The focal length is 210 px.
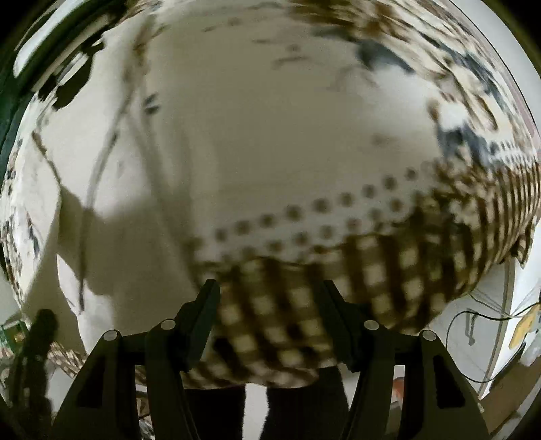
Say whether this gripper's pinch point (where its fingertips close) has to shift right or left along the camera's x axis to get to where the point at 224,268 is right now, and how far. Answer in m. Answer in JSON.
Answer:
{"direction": "left", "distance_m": 0.029}

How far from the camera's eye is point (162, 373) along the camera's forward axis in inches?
1.78

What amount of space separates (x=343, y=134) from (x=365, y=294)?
89 millimetres

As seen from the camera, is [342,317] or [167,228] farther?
[167,228]

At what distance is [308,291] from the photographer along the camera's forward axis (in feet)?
0.340

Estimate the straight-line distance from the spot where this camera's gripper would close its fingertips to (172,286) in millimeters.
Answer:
70

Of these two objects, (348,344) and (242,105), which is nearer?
(348,344)

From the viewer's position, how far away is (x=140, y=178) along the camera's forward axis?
0.124m

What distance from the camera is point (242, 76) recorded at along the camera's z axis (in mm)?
104

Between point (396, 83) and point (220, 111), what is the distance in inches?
4.63

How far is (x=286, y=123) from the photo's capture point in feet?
0.352

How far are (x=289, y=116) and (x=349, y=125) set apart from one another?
0.115 ft

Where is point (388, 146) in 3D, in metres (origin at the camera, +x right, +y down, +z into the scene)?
(0.071, -0.049, 0.102)

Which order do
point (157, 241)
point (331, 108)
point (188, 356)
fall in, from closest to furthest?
1. point (188, 356)
2. point (331, 108)
3. point (157, 241)

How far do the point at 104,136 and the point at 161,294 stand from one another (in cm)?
14.6

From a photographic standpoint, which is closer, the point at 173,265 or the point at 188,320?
the point at 188,320

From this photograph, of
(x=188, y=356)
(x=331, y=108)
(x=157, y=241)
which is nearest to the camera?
(x=188, y=356)

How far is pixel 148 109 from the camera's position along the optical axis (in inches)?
4.55

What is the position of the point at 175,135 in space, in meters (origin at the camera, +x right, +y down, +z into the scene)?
(-0.061, -0.060, 0.115)

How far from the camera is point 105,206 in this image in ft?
0.435

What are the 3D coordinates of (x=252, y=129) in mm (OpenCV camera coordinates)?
(-10, -57, 110)

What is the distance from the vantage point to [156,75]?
112 mm

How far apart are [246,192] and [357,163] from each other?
6.6 cm

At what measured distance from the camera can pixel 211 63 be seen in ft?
0.346

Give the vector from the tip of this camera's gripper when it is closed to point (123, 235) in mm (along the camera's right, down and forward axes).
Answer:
(-115, -31, 4)

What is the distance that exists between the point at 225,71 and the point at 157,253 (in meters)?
0.132
